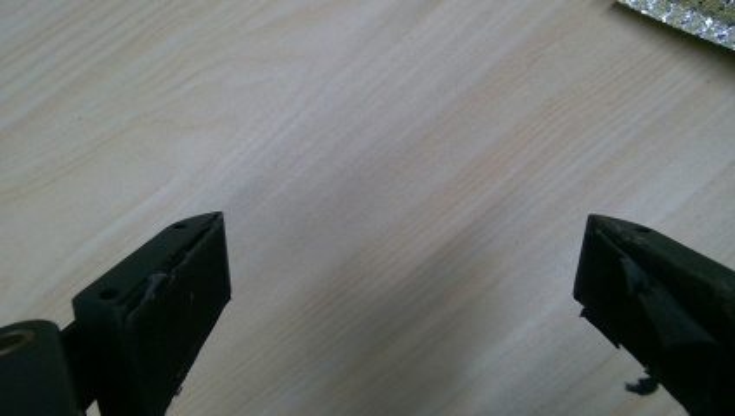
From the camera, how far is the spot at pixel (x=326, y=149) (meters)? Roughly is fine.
approx. 0.14m
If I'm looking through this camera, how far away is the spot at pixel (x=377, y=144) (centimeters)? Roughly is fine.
approx. 14cm
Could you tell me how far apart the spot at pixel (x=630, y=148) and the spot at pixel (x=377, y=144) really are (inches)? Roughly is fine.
approx. 4in
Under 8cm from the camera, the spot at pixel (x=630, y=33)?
nope
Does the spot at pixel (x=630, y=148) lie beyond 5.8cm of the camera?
yep
